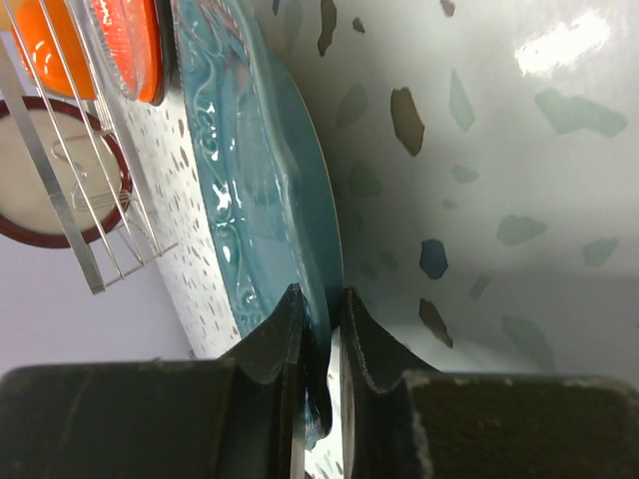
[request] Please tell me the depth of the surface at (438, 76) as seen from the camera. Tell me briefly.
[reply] It's roughly 10.4 cm from the lens.
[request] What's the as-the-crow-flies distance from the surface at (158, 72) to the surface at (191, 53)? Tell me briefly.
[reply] About 7.7 cm apart.
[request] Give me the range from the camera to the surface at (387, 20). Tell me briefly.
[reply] Somewhere near 11.1 cm.
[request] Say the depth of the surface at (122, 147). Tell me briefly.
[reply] I'd say 51.8 cm.
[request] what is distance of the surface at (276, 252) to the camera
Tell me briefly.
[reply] Looks like 20.3 cm.
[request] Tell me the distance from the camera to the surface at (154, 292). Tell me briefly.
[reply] Roughly 85.8 cm from the viewpoint.
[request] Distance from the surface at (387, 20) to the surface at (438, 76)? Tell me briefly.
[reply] Best guess: 2.4 cm.
